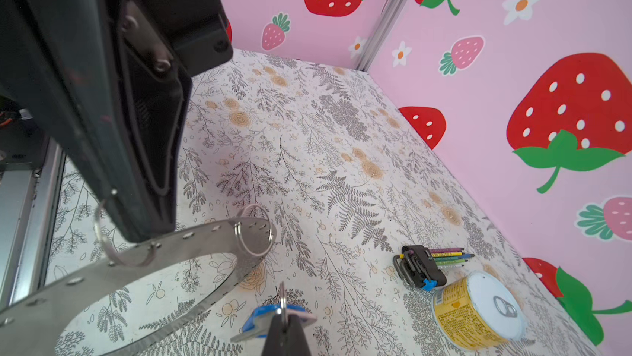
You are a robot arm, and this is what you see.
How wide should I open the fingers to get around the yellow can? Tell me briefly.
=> About 9.5cm, judging by the image.
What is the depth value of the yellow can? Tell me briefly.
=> Roughly 28.2cm.
